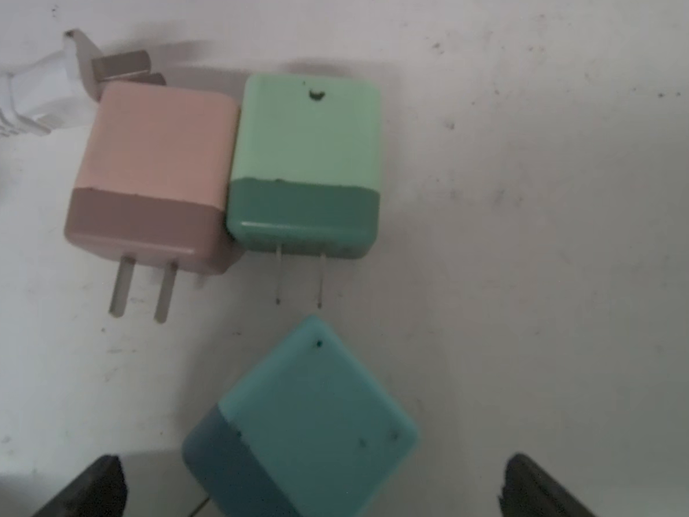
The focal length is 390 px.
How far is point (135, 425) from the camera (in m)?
0.12
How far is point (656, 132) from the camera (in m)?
0.14
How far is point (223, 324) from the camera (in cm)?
12.3
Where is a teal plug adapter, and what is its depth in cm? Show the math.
Pixel: (319, 410)
Opposite edges: (236, 383), (358, 514)
Apparent size = √((358 − 236)² + (514 − 383)²) = 179 px
Actual size ≈ 4.0 cm
Depth = focal length × actual size ÷ apparent size = 390 × 4.0 ÷ 179 = 8.7 cm
